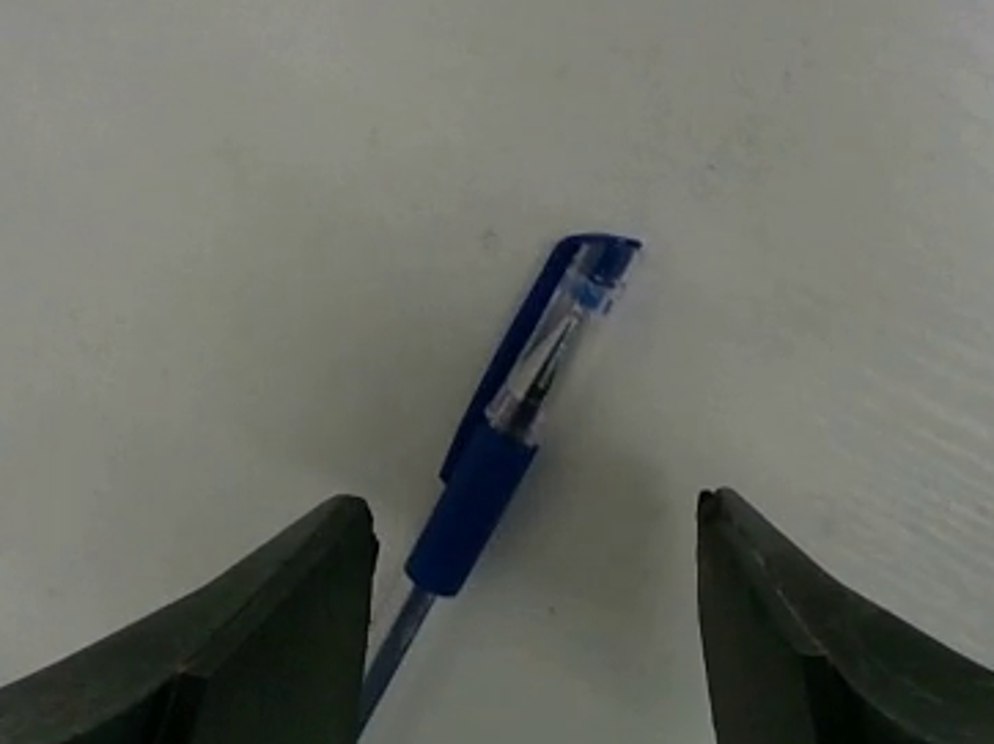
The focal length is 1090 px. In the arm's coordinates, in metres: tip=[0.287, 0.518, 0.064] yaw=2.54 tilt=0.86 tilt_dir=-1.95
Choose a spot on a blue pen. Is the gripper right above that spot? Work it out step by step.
Blue pen: at (495, 443)
Spot straight below the gripper: (582, 487)
Offset right in the picture ~ -0.014 m
Offset up in the picture ~ 0.006 m
Picture right, in the arm's axes = (cos(yaw), sin(yaw)) = (cos(2.54), sin(2.54)) = (-0.824, 0.566)
Picture up, in the arm's axes = (-sin(yaw), cos(yaw)) = (-0.566, -0.824)
Move = offset right * picture right + offset up * picture up = -0.014 * (-0.824, 0.566) + 0.006 * (-0.566, -0.824) = (0.008, -0.013) m
Goal = tip + move = (0.287, 0.518) + (0.008, -0.013) = (0.295, 0.505) m
Distance to move = sqrt(0.008**2 + (-0.013)**2) = 0.015 m
Lined up (within 0.02 m)? 0.015 < 0.02, so yes
